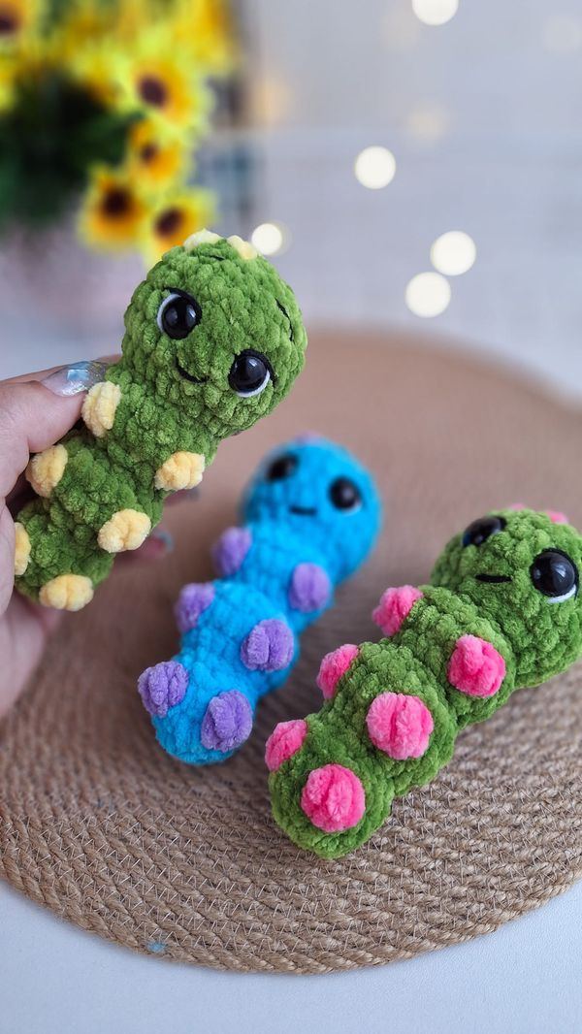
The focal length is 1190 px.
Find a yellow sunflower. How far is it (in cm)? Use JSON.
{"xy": [164, 82], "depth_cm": 52.4}
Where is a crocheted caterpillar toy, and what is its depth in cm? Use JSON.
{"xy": [160, 410], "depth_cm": 34.4}
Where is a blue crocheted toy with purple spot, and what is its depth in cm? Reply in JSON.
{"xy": [262, 597], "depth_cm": 37.6}
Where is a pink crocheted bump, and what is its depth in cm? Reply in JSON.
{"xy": [333, 798], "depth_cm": 31.7}
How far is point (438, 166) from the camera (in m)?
0.68
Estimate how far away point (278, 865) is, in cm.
34.6
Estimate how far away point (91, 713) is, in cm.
39.3
